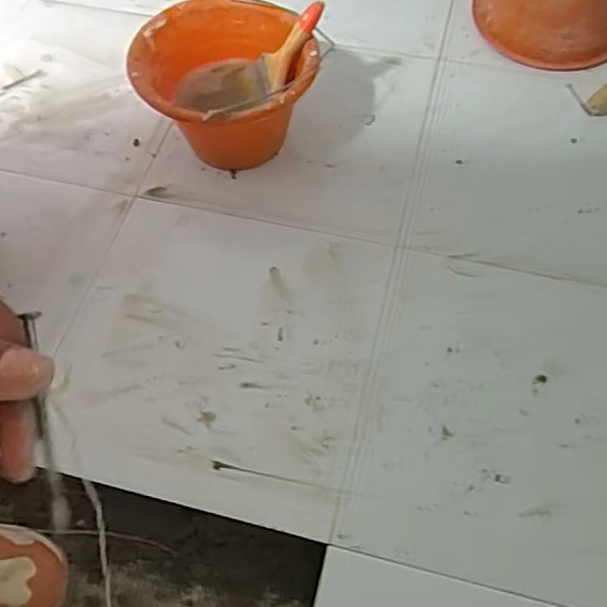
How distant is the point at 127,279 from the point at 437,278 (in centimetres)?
43.2

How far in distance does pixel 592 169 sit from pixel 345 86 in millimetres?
426

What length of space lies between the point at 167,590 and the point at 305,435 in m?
0.232

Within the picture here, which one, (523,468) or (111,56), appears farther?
(111,56)

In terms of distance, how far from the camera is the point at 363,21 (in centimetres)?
114.1

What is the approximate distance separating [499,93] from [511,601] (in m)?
0.766

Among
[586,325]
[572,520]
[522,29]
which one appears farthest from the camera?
[522,29]

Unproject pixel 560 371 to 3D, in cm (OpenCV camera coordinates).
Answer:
(32.7, 8.6, 77.8)

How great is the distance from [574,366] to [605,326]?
0.076 m

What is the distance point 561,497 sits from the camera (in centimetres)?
70.8

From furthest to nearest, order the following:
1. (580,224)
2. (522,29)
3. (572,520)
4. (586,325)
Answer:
(522,29) > (580,224) > (586,325) > (572,520)

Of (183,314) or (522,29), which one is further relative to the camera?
(522,29)

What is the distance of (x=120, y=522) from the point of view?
29.33 inches

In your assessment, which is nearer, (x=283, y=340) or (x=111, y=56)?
(x=283, y=340)

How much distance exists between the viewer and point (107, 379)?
0.805 metres

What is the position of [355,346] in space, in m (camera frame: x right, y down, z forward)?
(0.068, 0.056, 0.808)

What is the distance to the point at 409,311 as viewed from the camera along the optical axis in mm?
831

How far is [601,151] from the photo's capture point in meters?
0.957

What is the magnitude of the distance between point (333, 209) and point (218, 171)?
195mm

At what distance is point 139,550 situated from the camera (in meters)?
0.744

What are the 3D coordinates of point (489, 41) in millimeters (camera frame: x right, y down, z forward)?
(332, -468, 1064)

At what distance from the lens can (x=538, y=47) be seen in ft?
3.392

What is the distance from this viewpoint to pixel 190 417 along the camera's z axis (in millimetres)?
776
